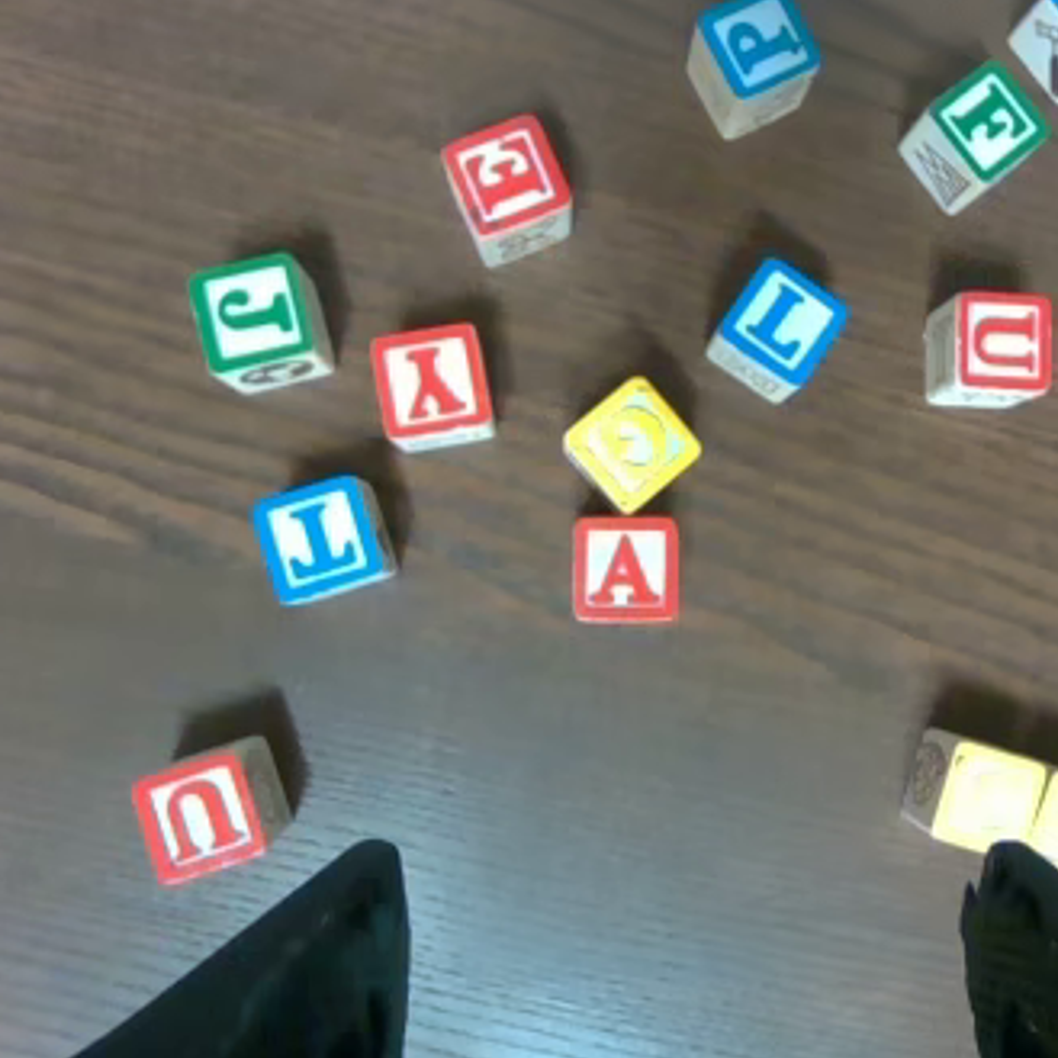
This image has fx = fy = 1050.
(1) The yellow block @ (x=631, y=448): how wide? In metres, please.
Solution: I'd put it at 0.030 m.
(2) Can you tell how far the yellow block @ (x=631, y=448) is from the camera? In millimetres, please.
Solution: The yellow block @ (x=631, y=448) sits about 306 mm away.
